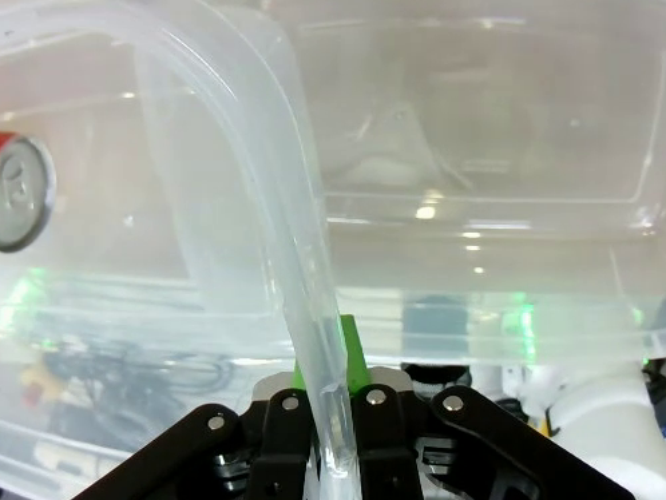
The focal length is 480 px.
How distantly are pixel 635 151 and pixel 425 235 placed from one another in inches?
6.23

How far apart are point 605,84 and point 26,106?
0.397 metres

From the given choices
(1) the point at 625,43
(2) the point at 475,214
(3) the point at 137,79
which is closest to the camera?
(1) the point at 625,43

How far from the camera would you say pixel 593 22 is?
0.753ft

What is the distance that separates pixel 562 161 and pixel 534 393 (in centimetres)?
24.7

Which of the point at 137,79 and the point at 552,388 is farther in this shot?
the point at 552,388

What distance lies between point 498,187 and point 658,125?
120 mm

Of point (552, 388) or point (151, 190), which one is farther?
point (552, 388)

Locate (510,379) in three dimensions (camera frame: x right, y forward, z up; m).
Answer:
(0.167, 0.428, -0.122)

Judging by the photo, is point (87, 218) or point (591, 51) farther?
point (87, 218)

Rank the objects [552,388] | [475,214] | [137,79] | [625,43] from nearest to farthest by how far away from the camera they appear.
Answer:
[625,43] < [137,79] < [475,214] < [552,388]

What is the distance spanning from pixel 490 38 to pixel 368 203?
0.444ft

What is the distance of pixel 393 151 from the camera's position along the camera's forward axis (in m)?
0.300

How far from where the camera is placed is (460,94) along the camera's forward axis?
0.888ft

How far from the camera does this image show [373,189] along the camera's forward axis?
31.9cm

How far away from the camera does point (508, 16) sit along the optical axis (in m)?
0.238

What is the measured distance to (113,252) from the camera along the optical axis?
369 mm

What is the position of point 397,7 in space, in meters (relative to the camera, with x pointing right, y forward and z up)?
(0.037, 0.244, 0.134)

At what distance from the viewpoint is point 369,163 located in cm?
30.7

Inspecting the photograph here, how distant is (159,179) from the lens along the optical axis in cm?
32.2

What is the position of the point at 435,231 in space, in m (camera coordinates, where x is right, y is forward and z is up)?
(0.071, 0.332, 0.012)

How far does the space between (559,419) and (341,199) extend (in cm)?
29.3

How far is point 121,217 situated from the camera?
347 mm
